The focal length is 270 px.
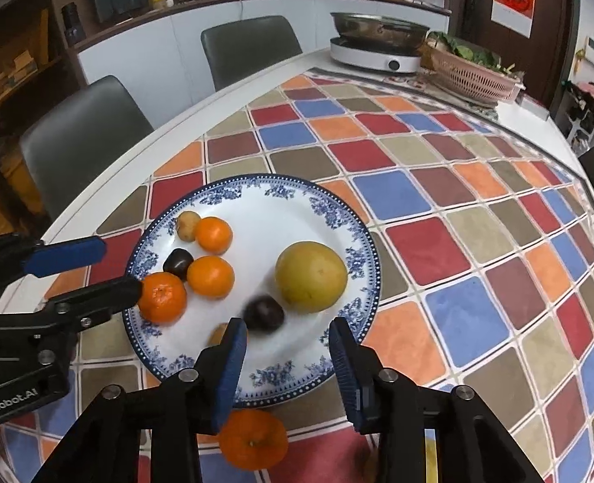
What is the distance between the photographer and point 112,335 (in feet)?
0.595

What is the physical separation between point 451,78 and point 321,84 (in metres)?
0.304

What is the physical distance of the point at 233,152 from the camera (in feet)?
1.086

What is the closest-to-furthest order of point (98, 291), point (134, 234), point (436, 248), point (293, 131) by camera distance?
point (98, 291), point (436, 248), point (134, 234), point (293, 131)

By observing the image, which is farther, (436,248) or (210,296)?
(436,248)

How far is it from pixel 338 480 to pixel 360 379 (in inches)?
4.52

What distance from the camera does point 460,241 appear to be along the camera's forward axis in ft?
0.750

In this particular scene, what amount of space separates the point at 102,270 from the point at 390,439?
28.6 cm

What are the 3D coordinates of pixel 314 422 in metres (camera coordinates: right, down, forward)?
(0.012, 0.117, 0.144)

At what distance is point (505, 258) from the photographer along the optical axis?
214 mm

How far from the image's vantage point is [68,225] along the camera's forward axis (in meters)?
0.272

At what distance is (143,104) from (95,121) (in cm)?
28.1

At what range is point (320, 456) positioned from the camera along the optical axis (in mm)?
129

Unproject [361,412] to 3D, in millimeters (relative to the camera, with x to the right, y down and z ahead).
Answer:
(20, 51, 67)

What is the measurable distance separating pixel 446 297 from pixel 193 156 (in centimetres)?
33.8

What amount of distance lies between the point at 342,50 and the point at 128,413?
72.4cm

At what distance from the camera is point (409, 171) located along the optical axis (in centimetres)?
29.3

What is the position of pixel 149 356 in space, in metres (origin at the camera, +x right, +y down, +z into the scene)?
(-0.107, 0.083, 0.160)

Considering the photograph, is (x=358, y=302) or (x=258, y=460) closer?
(x=258, y=460)

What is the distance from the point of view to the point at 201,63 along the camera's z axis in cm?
87.4

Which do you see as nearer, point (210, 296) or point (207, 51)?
point (210, 296)

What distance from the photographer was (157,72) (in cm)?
73.4

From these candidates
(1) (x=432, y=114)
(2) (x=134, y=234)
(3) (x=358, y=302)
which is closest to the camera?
(3) (x=358, y=302)
